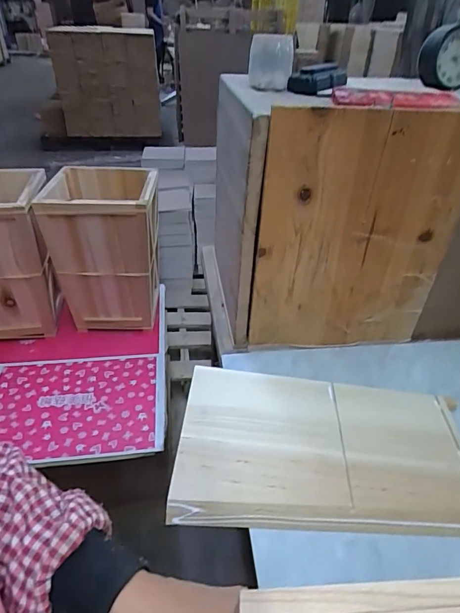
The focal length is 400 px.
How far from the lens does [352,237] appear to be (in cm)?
55.8

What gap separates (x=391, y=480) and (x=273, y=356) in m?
0.244

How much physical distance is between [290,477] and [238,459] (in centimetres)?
6.4

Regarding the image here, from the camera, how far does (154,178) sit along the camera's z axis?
0.982m

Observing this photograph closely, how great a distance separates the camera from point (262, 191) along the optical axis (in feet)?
1.655

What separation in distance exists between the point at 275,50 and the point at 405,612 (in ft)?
2.071

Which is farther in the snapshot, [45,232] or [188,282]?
[188,282]

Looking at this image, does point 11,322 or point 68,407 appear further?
point 11,322

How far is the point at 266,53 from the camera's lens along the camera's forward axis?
56.5 cm

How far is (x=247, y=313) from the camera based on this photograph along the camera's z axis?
636 mm

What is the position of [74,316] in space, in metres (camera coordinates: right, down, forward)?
(-0.415, 0.026, 1.061)

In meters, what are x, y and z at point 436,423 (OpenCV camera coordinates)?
(0.275, 0.157, 0.531)

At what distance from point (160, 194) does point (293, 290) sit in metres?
1.186

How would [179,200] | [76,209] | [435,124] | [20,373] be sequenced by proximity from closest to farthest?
1. [435,124]
2. [76,209]
3. [20,373]
4. [179,200]

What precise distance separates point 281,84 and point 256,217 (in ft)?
0.826

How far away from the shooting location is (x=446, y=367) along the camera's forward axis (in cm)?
63.9

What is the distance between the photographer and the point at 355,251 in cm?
57.4

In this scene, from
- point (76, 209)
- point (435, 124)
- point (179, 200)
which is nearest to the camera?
point (435, 124)

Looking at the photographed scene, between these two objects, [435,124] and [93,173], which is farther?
[93,173]

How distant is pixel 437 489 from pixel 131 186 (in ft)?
3.147

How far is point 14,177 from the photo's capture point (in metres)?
0.967

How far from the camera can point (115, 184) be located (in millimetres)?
1076

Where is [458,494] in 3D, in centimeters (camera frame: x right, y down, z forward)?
(26.0, 21.4, 45.2)
